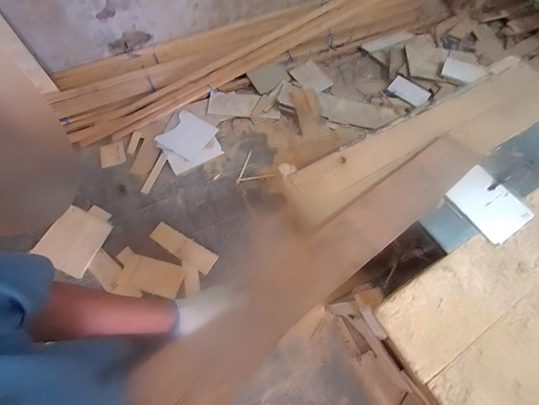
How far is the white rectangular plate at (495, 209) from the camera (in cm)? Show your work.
Endpoints: (462, 177), (516, 232)
Physical size ≈ 21.0 cm
Apparent size = √((516 − 462)² + (232 − 177)²) = 77 px
Focal length ≈ 240 px
Distance from the camera = focal length × physical size / apparent size = 240 × 21.0 / 77 = 65.5 cm
